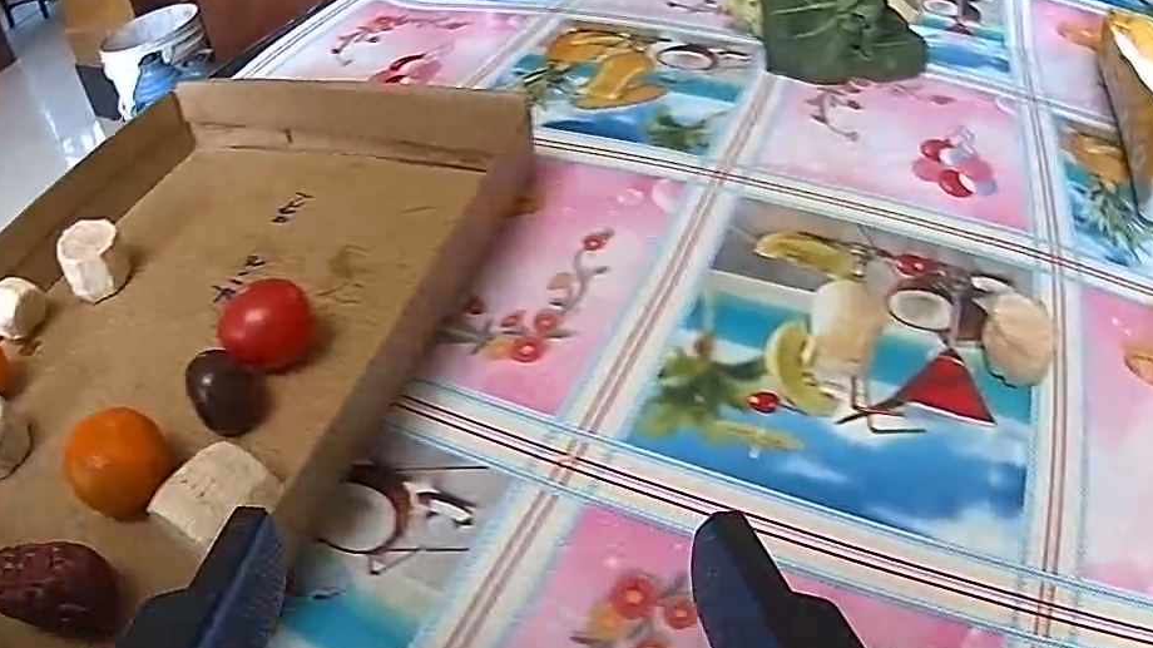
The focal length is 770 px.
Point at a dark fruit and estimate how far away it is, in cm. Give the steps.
Pixel: (228, 395)
Edges: (192, 360), (256, 425)
Span in the image = sqrt((256 - 192)**2 + (425 - 360)**2) = 91 px
Physical span ~ 2.9 cm
Depth = focal length * physical span / span in the image = 770 * 2.9 / 91 = 24.5 cm
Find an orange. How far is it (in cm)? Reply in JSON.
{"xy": [117, 451], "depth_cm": 20.6}
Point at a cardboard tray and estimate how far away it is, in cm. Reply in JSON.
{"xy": [374, 197], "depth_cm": 32.3}
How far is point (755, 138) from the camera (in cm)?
32.3
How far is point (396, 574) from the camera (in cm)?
19.9
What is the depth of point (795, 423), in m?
0.215
